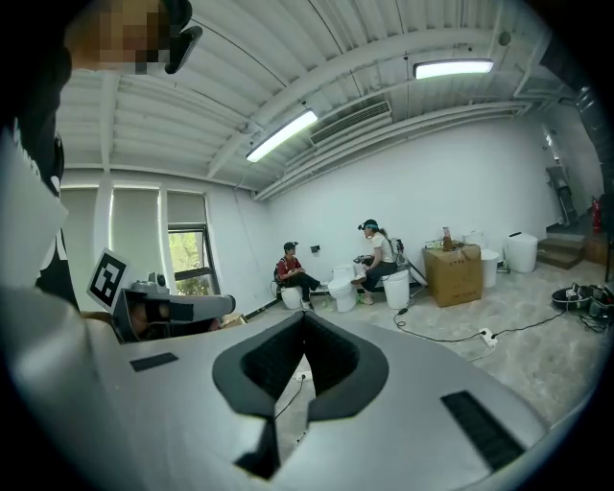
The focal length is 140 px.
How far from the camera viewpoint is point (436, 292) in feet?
4.582

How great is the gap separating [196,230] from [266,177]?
1861 mm

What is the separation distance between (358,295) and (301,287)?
1.029 metres

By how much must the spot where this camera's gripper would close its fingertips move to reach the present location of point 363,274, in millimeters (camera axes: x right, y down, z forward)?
(838, 409, 1924)

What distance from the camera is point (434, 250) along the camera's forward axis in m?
1.588

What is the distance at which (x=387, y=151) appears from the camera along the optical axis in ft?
6.954

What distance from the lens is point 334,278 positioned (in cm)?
243.5

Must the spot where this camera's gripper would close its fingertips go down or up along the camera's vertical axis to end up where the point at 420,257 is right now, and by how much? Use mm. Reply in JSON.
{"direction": "down", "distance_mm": 176}

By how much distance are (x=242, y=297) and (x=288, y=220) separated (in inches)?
76.37

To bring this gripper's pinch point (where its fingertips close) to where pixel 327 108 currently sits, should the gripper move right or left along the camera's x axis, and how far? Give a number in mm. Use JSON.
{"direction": "right", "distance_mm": 301}

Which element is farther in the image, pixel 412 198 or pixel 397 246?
pixel 412 198

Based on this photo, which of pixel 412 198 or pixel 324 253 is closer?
pixel 412 198

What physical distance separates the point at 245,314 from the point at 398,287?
2.652m

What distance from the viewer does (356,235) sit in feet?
8.381

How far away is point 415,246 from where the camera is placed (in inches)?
79.94

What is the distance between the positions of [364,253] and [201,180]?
3.358m

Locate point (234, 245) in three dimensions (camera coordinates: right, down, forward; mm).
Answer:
(-1414, 52, 2692)

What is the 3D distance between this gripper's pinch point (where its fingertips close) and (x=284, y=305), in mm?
3137

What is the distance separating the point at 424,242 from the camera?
1952mm

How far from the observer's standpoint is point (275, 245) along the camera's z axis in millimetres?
3545

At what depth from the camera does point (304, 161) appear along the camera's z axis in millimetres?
2490

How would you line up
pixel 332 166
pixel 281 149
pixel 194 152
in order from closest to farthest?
1. pixel 194 152
2. pixel 281 149
3. pixel 332 166

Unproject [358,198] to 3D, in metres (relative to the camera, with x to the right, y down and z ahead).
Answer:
(0.937, -0.820, 2.485)

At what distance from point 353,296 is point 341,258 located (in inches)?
31.10

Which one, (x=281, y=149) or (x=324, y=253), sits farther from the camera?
(x=324, y=253)

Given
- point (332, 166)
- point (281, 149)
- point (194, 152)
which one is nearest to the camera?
point (194, 152)

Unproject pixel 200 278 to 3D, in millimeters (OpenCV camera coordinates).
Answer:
(-1952, 654, 2314)
